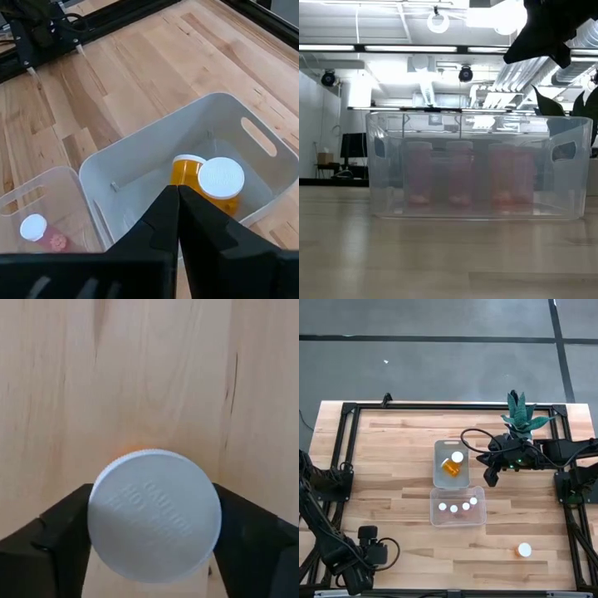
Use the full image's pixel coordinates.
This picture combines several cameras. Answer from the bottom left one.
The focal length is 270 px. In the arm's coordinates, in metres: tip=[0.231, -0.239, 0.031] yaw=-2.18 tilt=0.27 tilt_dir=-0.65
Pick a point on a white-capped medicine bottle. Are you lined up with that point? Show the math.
White-capped medicine bottle: at (154, 516)
Going straight down, the gripper lands at: (152, 497)
Gap right in the image ~ -0.001 m
Gap up in the image ~ 0.000 m
Image right, in the arm's axes = (cos(yaw), sin(yaw)) = (cos(-2.18), sin(-2.18)) = (-0.572, -0.820)
Image up, in the arm's axes = (-sin(yaw), cos(yaw)) = (0.820, -0.572)
Move = gap right * image right + gap up * image up = -0.001 * (-0.572, -0.820) + 0.000 * (0.820, -0.572) = (0.001, 0.001) m
Target = tip + move = (0.231, -0.239) + (0.001, 0.001) = (0.232, -0.238) m
Length of the move = sqrt(0.001**2 + 0.001**2) = 0.001 m
Lined up (within 0.02 m)? 0.001 < 0.02, so yes
